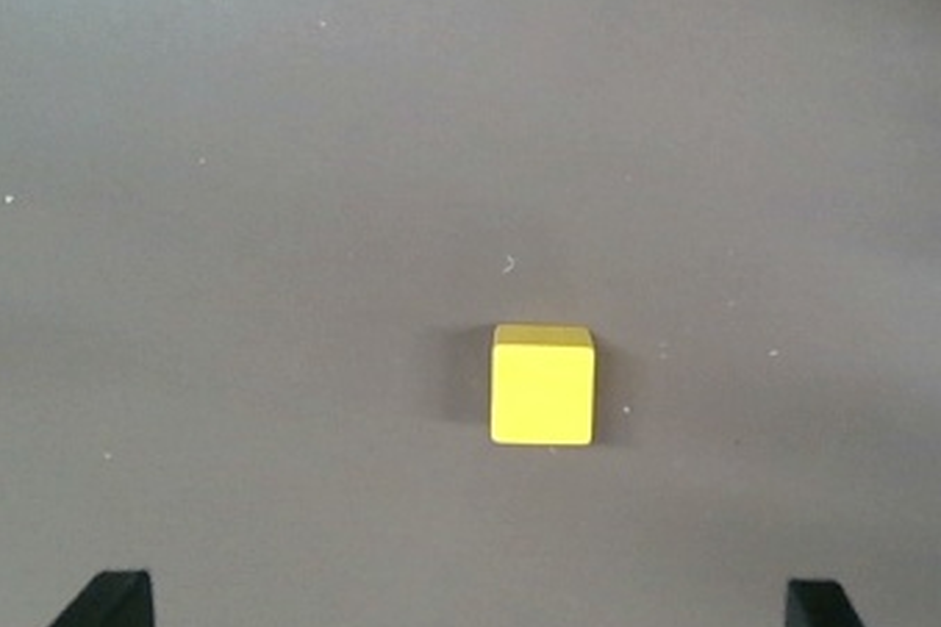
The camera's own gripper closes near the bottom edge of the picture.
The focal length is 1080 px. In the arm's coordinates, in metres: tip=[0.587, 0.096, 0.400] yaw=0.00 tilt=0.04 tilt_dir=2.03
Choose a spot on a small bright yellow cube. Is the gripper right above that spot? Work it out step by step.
Small bright yellow cube: pixel (539, 406)
Spot straight below the gripper: (537, 266)
Error right in the picture ≈ 0.002 m
Error up in the picture ≈ -0.064 m
Picture right, in the arm's axes = (cos(yaw), sin(yaw)) = (cos(0.00), sin(0.00)) = (1.000, 0.000)
Picture up, in the arm's axes = (-sin(yaw), cos(yaw)) = (0.000, 1.000)
Move = error right × picture right + error up × picture up = 0.002 × (1.000, 0.000) + (-0.064) × (0.000, 1.000) = (0.002, -0.064) m
Target = tip + move = (0.587, 0.096) + (0.002, -0.064) = (0.589, 0.032) m
Length of the move = √(0.002² + (-0.064)²) = 0.064 m
Lined up (within 0.02 m)? 0.064 ≥ 0.02, so no
